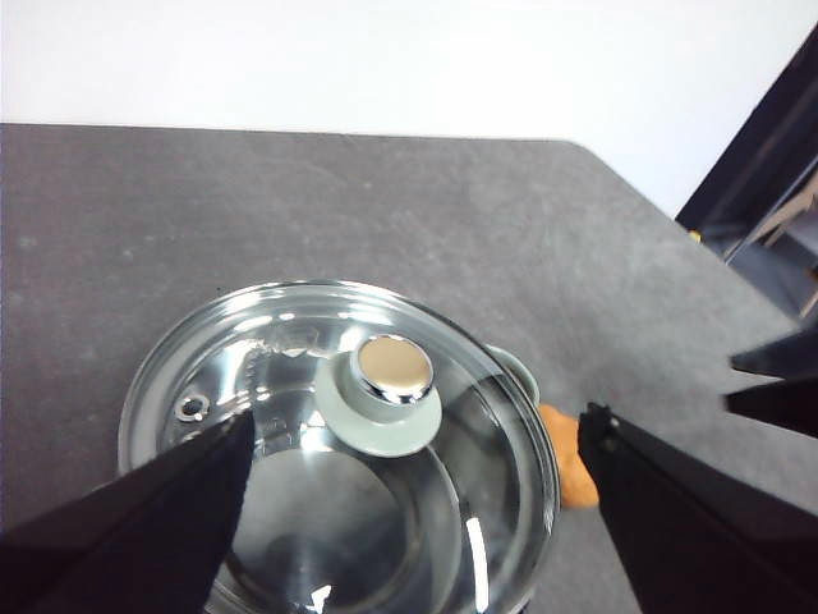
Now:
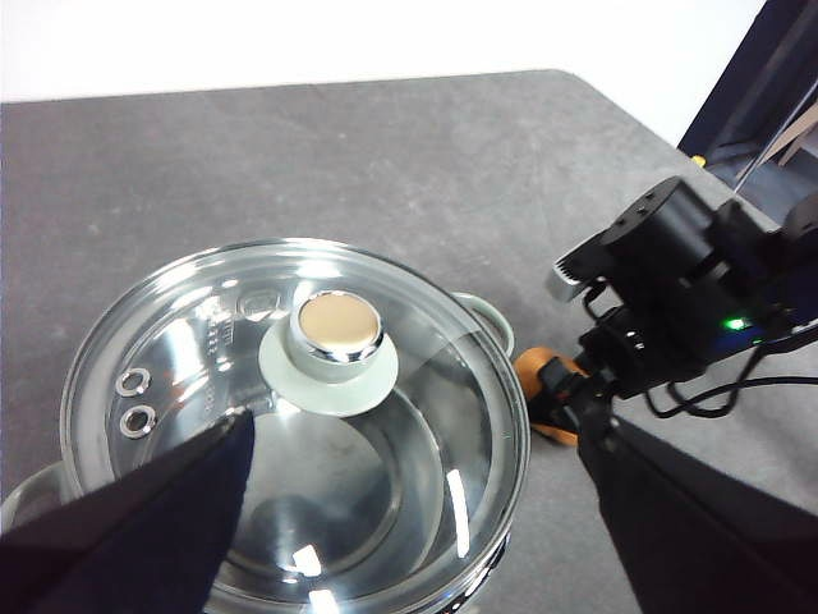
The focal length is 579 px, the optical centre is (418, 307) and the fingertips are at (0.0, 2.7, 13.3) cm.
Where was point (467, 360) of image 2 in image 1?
[497, 414]
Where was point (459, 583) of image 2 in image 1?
out of view
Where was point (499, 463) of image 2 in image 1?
[527, 514]
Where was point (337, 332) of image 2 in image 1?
[392, 374]
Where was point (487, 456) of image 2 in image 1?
[512, 508]
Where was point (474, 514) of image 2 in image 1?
[501, 568]
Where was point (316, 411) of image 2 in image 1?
[359, 448]
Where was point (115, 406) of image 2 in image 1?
[169, 428]
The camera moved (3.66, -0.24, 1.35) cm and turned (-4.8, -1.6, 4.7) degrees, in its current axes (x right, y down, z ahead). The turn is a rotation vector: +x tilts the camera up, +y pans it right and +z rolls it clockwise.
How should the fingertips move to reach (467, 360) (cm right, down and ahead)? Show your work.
Same point in image 1: (497, 414)
Lens distortion: small
Corrected for the turn = (497, 414) rotated by (4.8, 1.6, -4.7) degrees = (519, 357)
Disparity in x = 519 - 467 = 52 px
Pixels from centre = 519 - 418 = 101 px
Depth = (focal length × move right - pixels from centre × move ahead) / disparity = (579 × 3.66 - 101 × 1.35) / 52 = (2119.14 - 136.35) / 52 = 1982.79 / 52 = 38.1 cm
Right of the camera = (x - centre x) × depth / focal length = (467 - 418) × 38.1 / 579 = 3.2 cm
Down from the camera = (y - centre y) × depth / focal length = (360 - 307) × 38.1 / 579 = 3.5 cm
From the fingertips = (right, down, depth) - fingertips = (3.2, 3.5, 38.1) - (0.0, 2.7, 13.3) = (3.2, 0.8, 24.8) cm
Between the fingers? no
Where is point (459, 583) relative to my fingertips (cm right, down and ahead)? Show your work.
Same point in image 1: out of view, so can't triangulate
Depth by eye ≈ 27.1 cm
Right of the camera = (x - centre x) × depth / focal length = (459 - 418) × 27.1 / 579 = 1.9 cm
Down from the camera = (y - centre y) × depth / focal length = (583 - 307) × 27.1 / 579 = 12.9 cm
From the fingertips = (right, down, depth) - fingertips = (1.9, 12.9, 27.1) - (0.0, 2.7, 13.3) = (1.9, 10.2, 13.8) cm
Between the fingers? no
